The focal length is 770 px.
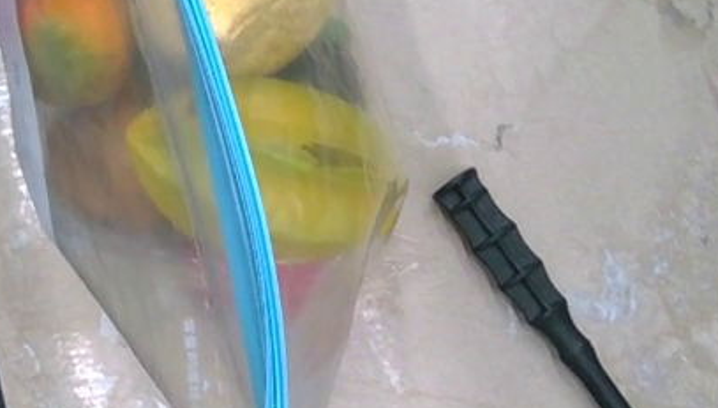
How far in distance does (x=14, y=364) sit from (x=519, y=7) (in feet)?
0.955

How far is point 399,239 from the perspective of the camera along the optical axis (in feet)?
1.172

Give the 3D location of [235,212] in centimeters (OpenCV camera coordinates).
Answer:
(-2.3, 0.2, 14.0)

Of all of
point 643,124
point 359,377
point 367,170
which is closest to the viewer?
point 367,170

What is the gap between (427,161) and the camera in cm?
36.5

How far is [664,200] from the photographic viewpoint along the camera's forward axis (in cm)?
36.7

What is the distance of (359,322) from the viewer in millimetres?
348

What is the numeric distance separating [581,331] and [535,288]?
32 millimetres

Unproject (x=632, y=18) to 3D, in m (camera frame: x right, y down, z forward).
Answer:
(0.128, -0.087, 0.384)

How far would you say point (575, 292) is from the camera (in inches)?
14.05

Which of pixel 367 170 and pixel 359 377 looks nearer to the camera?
pixel 367 170

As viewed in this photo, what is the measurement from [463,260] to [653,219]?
90mm

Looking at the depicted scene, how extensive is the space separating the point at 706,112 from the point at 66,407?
1.074 feet

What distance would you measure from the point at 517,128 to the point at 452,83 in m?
0.037

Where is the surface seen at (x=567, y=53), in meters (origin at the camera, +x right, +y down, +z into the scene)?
(0.097, -0.070, 0.379)

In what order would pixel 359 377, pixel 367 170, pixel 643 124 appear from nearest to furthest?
pixel 367 170 < pixel 359 377 < pixel 643 124

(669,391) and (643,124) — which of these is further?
(643,124)

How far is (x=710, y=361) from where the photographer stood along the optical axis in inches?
13.94

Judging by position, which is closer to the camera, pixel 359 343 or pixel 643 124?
pixel 359 343

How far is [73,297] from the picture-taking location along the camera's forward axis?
0.343 m

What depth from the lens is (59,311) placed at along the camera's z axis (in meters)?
0.342

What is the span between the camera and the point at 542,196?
14.35 inches

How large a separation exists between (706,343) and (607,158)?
9.5 centimetres
